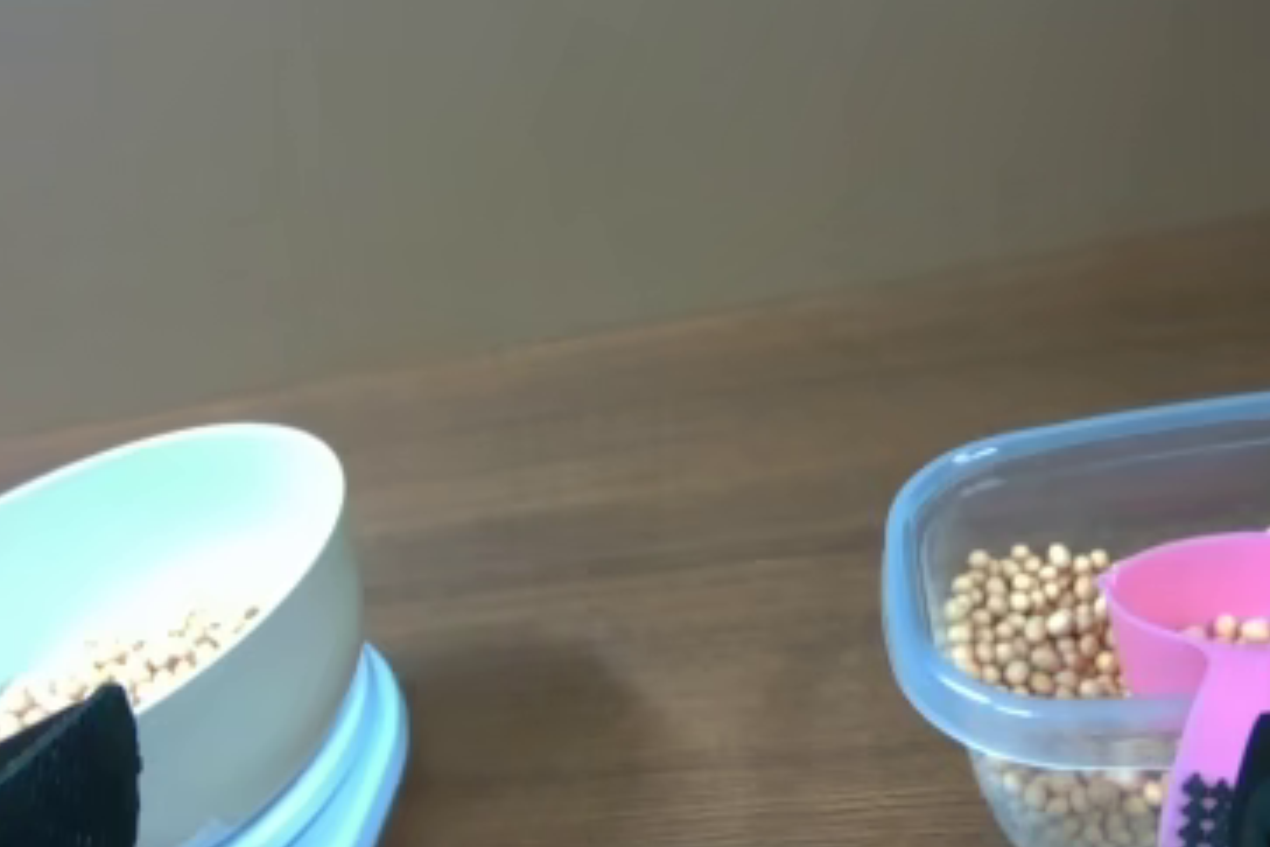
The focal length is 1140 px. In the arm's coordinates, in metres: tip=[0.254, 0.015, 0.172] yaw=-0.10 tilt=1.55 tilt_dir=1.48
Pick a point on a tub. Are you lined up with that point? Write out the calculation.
Tub: pixel (981, 509)
Spot straight below the gripper: below the image
Error right in the image ≈ 0.054 m
Error up in the image ≈ 0.204 m
Image right, in the arm's axes = (cos(yaw), sin(yaw)) = (cos(-0.10), sin(-0.10)) = (0.995, -0.100)
Image up, in the arm's axes = (-sin(yaw), cos(yaw)) = (0.100, 0.995)
Move = error right × image right + error up × image up = 0.054 × (0.995, -0.100) + 0.204 × (0.100, 0.995) = (0.074, 0.198) m
Target = tip + move = (0.254, 0.015) + (0.074, 0.198) = (0.328, 0.213) m
Distance to move = √(0.074² + 0.198²) = 0.211 m
Lined up (within 0.02 m)? 0.211 ≥ 0.02, so no
